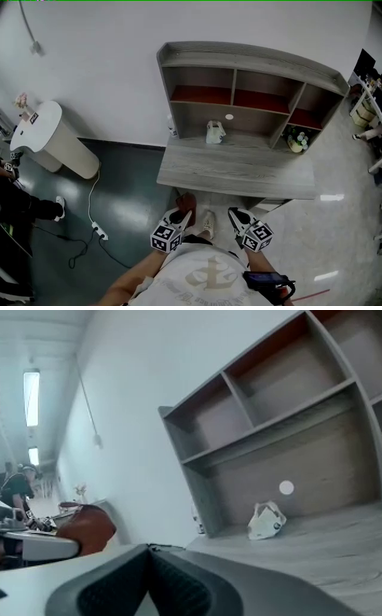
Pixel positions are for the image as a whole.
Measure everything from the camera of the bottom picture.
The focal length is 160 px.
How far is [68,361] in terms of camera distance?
5.109 ft

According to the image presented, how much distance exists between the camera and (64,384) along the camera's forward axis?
1.844 m

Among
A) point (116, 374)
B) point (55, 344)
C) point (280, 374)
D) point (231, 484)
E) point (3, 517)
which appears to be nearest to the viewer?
point (3, 517)

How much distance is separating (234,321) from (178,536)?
3.833ft

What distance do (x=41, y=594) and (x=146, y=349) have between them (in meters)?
1.125

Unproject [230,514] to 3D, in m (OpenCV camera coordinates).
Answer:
(0.183, 0.229, 0.736)

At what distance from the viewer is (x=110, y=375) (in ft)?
3.684

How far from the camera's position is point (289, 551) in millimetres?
401

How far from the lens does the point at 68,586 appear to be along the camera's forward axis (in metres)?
0.045

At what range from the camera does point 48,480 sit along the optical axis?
3163 mm

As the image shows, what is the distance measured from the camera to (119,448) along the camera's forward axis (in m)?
1.235

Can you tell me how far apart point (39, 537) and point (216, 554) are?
520 mm

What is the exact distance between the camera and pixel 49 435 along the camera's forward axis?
2.728 m

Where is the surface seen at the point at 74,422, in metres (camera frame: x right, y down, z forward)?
(-1.625, -0.594, 1.866)

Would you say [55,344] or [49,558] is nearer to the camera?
[49,558]

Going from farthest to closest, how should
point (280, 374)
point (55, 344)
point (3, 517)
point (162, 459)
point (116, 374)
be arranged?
point (55, 344), point (116, 374), point (162, 459), point (280, 374), point (3, 517)

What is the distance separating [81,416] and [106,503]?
1133 mm

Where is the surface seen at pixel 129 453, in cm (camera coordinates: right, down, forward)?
(-45.5, -7.1, 116.1)

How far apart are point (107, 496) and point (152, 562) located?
1.736m

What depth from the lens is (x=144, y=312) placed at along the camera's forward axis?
78.0cm

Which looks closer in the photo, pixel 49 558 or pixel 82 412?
pixel 49 558

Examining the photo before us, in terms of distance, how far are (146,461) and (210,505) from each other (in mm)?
550

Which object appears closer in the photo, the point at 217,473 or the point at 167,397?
the point at 217,473
